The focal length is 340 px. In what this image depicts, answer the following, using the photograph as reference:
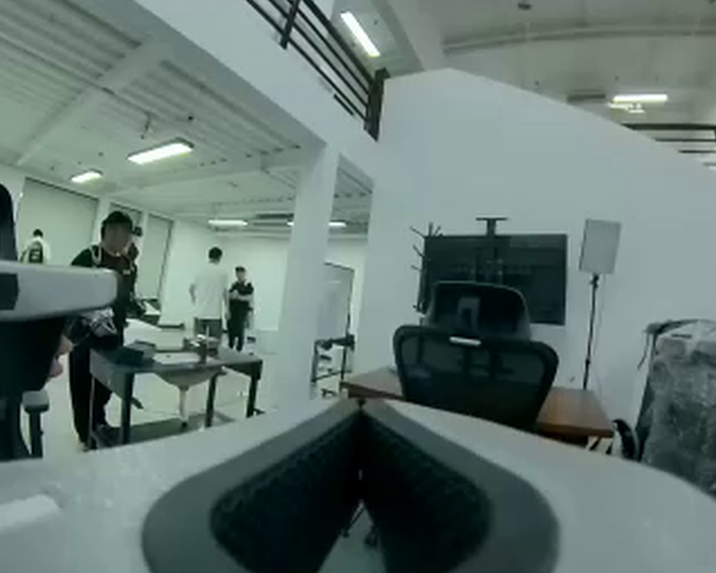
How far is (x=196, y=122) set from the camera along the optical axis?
280.4 centimetres

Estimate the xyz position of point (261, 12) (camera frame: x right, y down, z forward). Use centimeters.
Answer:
(-73.4, -198.3, 194.1)

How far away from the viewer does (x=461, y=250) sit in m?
2.645

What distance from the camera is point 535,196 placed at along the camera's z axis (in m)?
2.598

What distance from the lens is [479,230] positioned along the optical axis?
281.2 cm

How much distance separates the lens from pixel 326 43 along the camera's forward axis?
104.47 inches

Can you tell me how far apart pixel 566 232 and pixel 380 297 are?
1742mm

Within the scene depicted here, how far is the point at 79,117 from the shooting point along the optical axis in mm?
2342

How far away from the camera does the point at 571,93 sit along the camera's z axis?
18.823 ft

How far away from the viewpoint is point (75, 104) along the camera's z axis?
7.294ft

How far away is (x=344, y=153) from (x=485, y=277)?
159.1cm

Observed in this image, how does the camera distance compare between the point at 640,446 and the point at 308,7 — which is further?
the point at 308,7

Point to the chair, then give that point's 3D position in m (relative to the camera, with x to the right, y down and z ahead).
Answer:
(474, 358), at (0.343, 0.219, 0.981)

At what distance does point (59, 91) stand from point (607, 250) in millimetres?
4692

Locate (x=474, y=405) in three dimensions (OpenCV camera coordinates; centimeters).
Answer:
(35.2, 37.1, 100.4)

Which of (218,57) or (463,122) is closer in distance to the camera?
(218,57)

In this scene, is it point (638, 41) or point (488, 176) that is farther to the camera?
point (638, 41)

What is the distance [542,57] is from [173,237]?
796.3 centimetres
